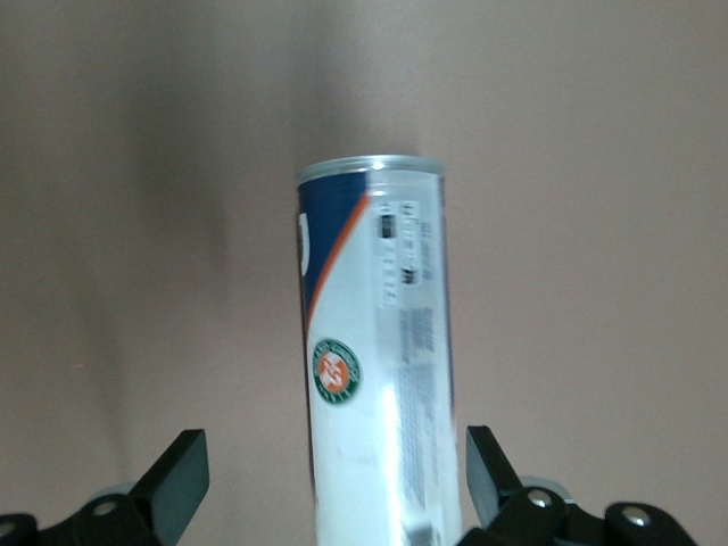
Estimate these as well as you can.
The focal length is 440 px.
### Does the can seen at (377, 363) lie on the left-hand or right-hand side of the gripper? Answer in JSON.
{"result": "right"}

